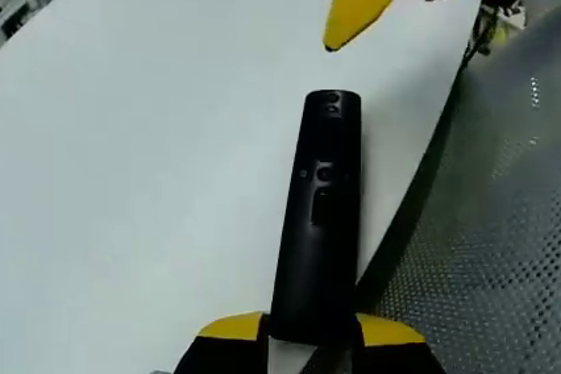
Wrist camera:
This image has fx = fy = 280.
**What's the camera's distance to the long black remote control @ 312,311 (m)?**
0.105 m

**open gripper how much for the long black remote control @ 312,311 (m)?**
0.033 m

